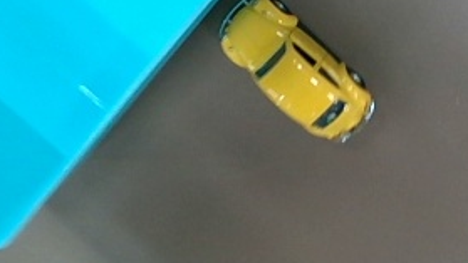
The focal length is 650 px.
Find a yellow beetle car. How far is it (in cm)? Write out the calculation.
Location: (296, 69)
Opposite edges: (233, 10), (358, 129)
Apparent span = √((358 - 233)² + (129 - 10)²) = 173 px
Real span ≈ 11.2 cm
Depth = focal length × real span / apparent span = 650 × 11.2 / 173 = 42.1 cm
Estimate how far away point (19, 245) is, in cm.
50.6
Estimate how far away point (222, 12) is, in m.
0.436
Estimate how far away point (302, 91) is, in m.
0.400
